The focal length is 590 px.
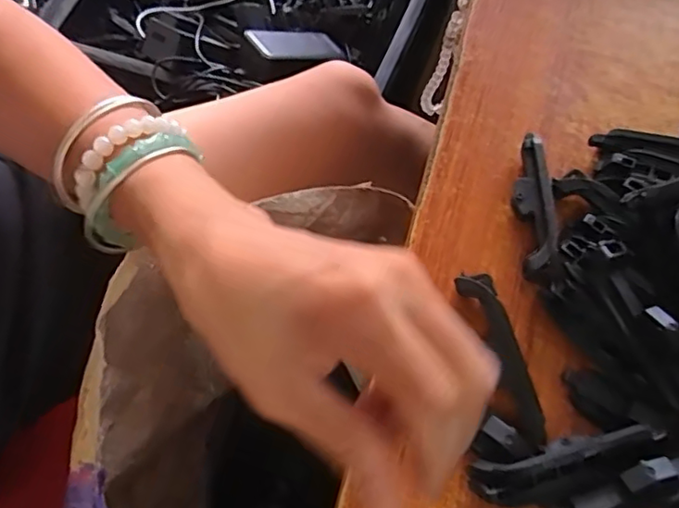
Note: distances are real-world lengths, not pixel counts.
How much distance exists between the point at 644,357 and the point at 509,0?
8.71 inches

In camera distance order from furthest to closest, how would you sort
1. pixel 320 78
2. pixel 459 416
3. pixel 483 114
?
pixel 320 78
pixel 483 114
pixel 459 416

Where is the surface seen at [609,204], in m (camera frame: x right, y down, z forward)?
(0.126, -0.023, 0.276)

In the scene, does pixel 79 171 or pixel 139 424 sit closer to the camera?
pixel 79 171

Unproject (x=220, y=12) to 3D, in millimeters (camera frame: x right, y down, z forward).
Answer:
(-155, -317, 773)

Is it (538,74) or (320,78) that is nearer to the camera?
(538,74)

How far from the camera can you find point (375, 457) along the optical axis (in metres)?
0.182

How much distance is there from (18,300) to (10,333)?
2.2 centimetres

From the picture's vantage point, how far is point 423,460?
0.183 m

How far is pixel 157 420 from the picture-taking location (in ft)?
1.179

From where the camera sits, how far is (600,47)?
0.335 m

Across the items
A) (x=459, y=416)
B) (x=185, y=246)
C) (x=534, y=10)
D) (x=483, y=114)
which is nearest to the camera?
(x=459, y=416)

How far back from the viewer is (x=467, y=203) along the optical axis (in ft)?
0.962

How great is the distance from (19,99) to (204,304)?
0.147 metres

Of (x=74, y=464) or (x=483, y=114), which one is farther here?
(x=483, y=114)

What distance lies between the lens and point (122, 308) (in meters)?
0.336

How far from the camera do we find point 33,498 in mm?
439

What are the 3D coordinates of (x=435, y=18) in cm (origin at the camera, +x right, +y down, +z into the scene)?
(18.4, -44.9, 112.8)

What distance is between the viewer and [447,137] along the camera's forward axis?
12.17 inches

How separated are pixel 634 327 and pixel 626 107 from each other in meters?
0.140

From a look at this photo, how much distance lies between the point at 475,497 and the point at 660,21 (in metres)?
0.287

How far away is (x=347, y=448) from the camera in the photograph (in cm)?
18.3

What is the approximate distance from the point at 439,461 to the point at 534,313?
109 mm
